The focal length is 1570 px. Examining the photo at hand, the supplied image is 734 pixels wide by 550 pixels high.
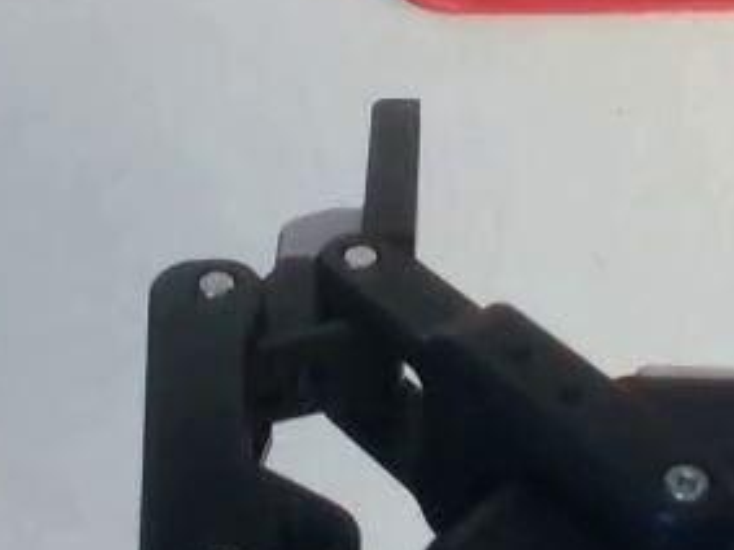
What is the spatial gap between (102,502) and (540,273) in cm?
23.3

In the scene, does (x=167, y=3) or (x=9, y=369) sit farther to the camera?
(x=9, y=369)

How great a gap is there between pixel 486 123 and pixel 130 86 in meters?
0.131

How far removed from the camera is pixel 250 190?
0.616m

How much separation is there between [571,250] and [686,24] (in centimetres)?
10.6

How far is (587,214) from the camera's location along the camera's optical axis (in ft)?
2.029

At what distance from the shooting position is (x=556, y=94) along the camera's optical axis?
58.6 centimetres

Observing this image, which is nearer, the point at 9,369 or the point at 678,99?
the point at 678,99

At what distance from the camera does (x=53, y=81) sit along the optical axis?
0.589m

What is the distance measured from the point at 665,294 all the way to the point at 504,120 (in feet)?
0.355

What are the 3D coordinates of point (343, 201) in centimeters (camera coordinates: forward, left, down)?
(61.9, 0.9, -2.9)

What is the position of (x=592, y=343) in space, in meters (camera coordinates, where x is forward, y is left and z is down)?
(0.657, -0.095, 0.029)

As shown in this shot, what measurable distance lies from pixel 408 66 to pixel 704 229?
13.8 cm

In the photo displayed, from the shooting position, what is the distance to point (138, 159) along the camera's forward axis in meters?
0.609

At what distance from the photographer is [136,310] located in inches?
25.80

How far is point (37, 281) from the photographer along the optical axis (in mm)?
645

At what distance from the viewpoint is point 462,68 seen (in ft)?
1.904

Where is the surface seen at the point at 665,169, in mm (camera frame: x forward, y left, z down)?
(605, -115, -41)

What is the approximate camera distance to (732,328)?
65.2cm

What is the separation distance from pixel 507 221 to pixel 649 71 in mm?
84
